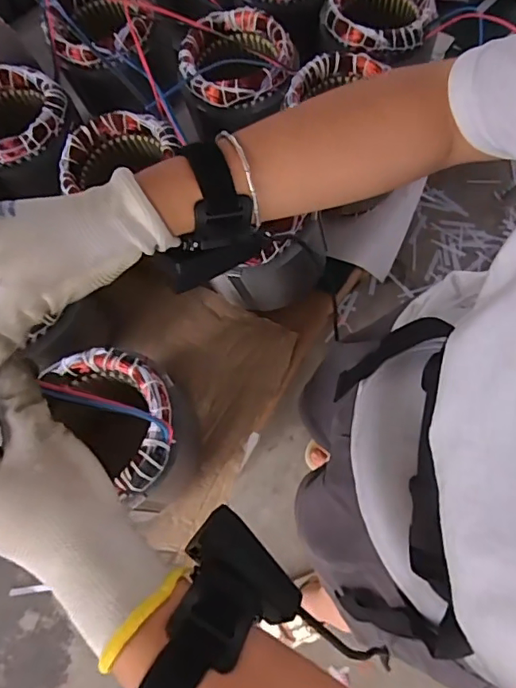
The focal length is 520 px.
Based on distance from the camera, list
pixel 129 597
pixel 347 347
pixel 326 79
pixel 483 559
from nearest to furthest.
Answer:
pixel 483 559 → pixel 129 597 → pixel 347 347 → pixel 326 79

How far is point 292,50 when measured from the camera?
0.608 metres

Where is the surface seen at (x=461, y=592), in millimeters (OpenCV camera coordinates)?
(98, 116, 259)

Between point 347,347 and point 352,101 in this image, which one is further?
point 347,347

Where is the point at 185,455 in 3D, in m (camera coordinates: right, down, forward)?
(-0.078, 0.118, 0.606)

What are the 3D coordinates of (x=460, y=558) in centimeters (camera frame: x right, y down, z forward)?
(9.8, 10.0, 25.8)

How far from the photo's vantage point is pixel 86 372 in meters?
0.510

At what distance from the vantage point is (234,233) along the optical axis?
0.326 meters

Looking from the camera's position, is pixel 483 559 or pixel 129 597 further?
pixel 129 597

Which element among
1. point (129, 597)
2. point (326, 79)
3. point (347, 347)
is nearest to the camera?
point (129, 597)

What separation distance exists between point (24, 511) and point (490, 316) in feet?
0.825

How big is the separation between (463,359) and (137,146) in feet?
1.666

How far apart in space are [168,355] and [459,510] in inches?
18.21

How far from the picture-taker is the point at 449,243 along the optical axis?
1507 mm

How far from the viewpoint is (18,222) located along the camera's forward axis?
270 mm

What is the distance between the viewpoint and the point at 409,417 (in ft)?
1.218

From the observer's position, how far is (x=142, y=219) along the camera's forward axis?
0.282m

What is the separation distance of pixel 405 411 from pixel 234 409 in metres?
0.291

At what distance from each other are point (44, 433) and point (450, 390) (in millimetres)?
218

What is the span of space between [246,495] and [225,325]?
28.99 inches

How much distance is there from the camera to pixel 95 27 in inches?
27.95

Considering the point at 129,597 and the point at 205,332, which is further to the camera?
the point at 205,332

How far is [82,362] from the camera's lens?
502 millimetres
